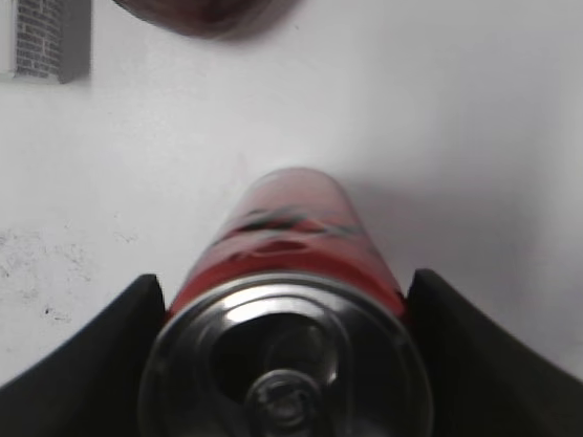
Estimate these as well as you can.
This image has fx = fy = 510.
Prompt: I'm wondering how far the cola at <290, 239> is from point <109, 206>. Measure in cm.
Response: 15.1 cm

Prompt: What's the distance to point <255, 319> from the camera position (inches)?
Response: 3.6 in

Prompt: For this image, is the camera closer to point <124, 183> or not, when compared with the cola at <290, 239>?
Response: nope

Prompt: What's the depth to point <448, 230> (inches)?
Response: 9.1 in

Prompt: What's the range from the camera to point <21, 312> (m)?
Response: 0.243 m

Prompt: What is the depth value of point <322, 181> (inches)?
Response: 8.1 in

